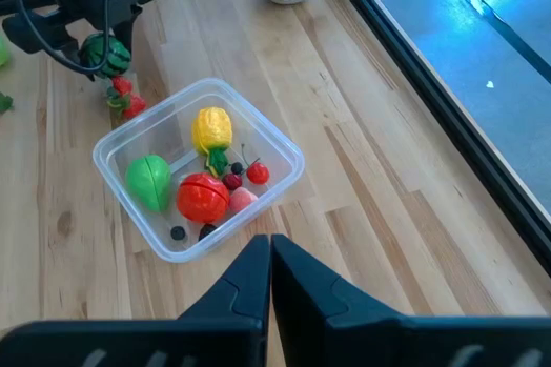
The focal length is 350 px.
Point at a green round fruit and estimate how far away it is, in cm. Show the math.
Position in the image: (147, 171)
Opposite edges: (148, 156), (148, 207)
Size in the image = 207 - 156 = 51 px
Actual size ≈ 5.6 cm
Depth = focal length * actual size / size in the image = 350 * 5.6 / 51 = 38.4 cm
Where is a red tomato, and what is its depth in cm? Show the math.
Position in the image: (202, 190)
Opposite edges: (177, 198), (228, 198)
Size in the image = 228 - 177 = 51 px
Actual size ≈ 5.3 cm
Depth = focal length * actual size / size in the image = 350 * 5.3 / 51 = 36.4 cm
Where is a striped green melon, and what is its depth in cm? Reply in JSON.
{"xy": [115, 67], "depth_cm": 43.9}
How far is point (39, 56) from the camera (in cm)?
52.3
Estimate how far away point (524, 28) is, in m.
1.630
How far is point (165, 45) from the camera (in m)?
0.520
